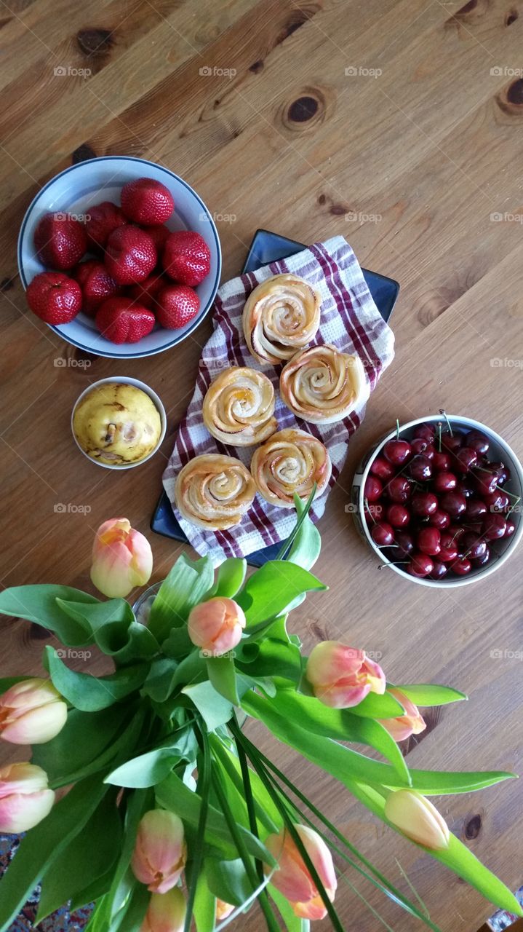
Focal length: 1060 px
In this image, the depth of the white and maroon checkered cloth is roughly 87.0 centimetres.
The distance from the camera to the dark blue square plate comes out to 87.4 centimetres.
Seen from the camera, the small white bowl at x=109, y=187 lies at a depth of 84.2 centimetres.
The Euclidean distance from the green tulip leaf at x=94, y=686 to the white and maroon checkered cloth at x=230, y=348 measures 35.7 centimetres.
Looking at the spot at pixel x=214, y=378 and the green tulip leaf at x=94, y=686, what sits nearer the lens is the green tulip leaf at x=94, y=686.
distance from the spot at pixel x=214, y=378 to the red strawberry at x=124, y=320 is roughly 9.6 centimetres
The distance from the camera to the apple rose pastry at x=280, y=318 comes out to 85.3 centimetres.
